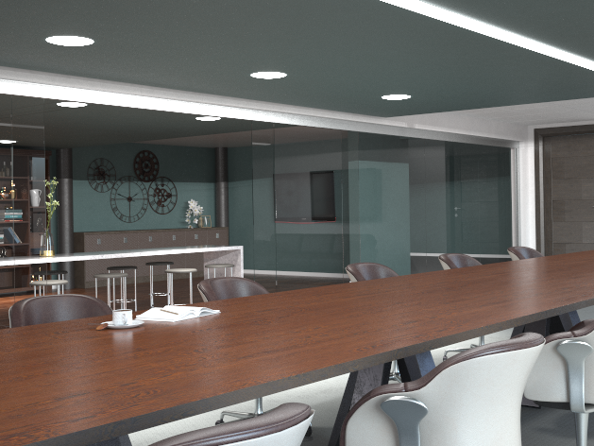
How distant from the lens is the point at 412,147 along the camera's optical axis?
363 inches

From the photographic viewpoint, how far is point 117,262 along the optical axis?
12907 mm

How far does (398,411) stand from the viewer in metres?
2.09

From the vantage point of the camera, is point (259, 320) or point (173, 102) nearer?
point (259, 320)

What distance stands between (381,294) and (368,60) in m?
2.00

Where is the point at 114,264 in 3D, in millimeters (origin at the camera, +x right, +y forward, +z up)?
(-2752, 12866, -620)

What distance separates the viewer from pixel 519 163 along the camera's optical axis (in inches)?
442

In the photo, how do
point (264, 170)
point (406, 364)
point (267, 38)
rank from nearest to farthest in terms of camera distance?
point (406, 364), point (267, 38), point (264, 170)

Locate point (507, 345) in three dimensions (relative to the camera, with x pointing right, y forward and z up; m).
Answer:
(0.52, 2.04, -0.30)

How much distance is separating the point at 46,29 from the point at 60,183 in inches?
330

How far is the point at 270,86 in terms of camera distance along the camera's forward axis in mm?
6331

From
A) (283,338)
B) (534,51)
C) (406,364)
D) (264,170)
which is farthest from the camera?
(264,170)

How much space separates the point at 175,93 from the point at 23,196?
4.83ft

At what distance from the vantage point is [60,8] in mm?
3853

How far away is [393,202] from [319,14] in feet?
16.6

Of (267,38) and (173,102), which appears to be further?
(173,102)

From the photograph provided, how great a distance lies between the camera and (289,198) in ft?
25.0

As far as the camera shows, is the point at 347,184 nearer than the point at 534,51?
No

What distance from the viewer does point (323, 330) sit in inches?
107

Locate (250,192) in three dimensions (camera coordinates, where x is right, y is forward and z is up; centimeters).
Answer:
(-80, 1468, 54)

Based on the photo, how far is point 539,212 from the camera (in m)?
11.2

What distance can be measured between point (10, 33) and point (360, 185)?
4632mm

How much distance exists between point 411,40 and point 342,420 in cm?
217
